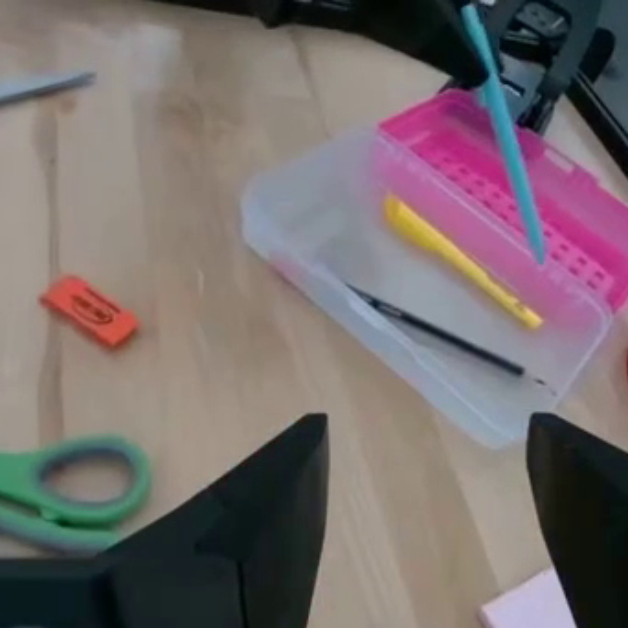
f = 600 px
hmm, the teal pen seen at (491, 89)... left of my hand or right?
right

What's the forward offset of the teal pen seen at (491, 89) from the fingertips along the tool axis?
approximately 24.2 cm

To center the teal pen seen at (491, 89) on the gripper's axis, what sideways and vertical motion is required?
5.3 cm right, then 6.7 cm up

